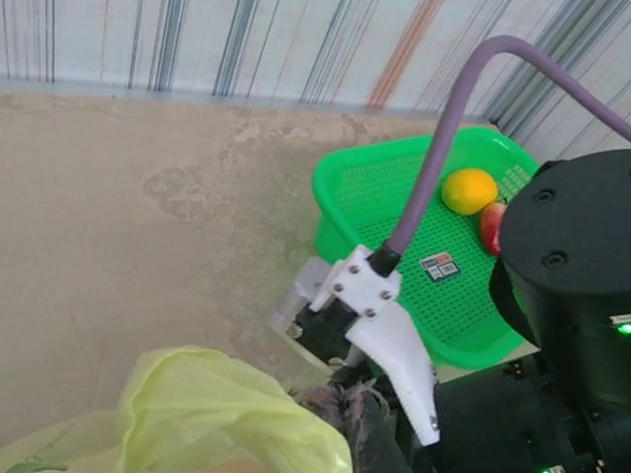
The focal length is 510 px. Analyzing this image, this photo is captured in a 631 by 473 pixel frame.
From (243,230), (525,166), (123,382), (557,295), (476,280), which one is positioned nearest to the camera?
(557,295)

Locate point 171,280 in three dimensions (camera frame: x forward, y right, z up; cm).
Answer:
(48.9, -13.6, -4.2)

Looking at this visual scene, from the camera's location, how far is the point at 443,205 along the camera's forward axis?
712 mm

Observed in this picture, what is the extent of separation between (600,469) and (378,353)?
86 mm

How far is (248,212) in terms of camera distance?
580 mm

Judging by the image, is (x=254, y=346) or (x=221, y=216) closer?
(x=254, y=346)

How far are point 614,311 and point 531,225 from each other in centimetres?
3.3

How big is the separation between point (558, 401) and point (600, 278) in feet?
0.24

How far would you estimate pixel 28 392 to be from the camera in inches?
15.16

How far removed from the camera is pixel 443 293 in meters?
0.61

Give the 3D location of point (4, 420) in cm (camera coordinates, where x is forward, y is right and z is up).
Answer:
(36.8, -22.2, -13.1)

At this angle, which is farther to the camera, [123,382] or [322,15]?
[322,15]

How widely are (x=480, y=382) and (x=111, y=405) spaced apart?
30.9 cm

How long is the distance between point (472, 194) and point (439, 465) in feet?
1.78

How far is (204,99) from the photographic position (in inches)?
27.32

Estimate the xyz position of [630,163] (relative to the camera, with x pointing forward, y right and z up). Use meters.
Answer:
(0.141, 0.090, 0.021)

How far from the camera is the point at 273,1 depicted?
25.12 inches

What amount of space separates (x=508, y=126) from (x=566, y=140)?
0.398 ft

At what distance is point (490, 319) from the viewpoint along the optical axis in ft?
2.00

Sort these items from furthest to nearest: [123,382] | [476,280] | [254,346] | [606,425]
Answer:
[476,280] → [254,346] → [123,382] → [606,425]

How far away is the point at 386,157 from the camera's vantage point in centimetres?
59.1

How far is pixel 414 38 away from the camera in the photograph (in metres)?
0.77
